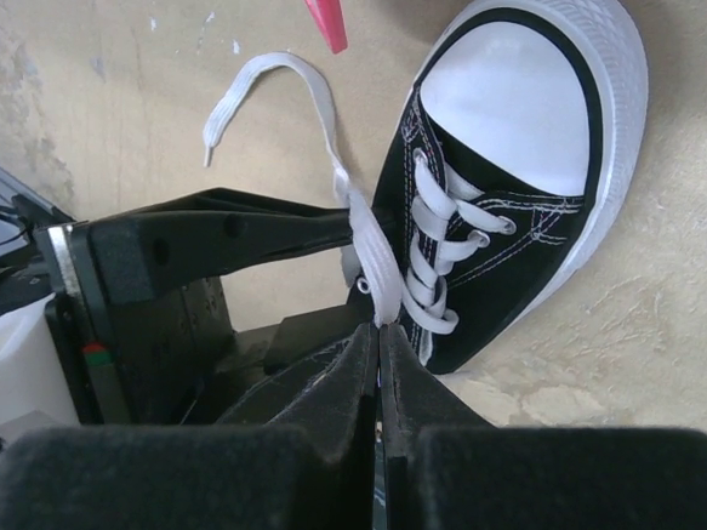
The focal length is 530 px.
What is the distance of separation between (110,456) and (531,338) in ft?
0.798

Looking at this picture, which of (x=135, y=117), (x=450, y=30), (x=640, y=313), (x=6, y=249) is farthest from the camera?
(x=6, y=249)

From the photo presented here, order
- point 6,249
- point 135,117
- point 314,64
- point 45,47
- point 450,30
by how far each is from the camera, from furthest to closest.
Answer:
point 6,249
point 45,47
point 135,117
point 314,64
point 450,30

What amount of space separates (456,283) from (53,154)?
429 millimetres

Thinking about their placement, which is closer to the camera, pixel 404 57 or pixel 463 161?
pixel 463 161

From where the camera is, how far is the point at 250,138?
31.5 cm

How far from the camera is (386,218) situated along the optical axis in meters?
0.221

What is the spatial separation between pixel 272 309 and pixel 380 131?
0.180 m

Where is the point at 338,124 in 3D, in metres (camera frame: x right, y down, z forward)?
(-0.007, -0.070, 0.267)

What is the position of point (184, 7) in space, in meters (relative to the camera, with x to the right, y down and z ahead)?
(-0.092, -0.141, 0.297)

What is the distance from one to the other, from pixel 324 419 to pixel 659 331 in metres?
0.185

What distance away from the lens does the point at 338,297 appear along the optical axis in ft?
1.090

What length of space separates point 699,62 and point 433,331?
140 mm

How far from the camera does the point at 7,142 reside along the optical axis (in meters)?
0.549

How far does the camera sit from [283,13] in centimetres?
25.7

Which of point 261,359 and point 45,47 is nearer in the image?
point 261,359

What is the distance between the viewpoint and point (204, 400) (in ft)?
0.587

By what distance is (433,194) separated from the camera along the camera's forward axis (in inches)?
7.65

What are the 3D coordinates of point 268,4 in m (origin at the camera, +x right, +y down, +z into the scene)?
(-0.041, -0.126, 0.260)

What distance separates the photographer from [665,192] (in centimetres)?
18.5

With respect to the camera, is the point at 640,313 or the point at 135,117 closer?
the point at 640,313

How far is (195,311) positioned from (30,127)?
1.349ft

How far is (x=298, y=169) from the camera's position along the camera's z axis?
11.83 inches
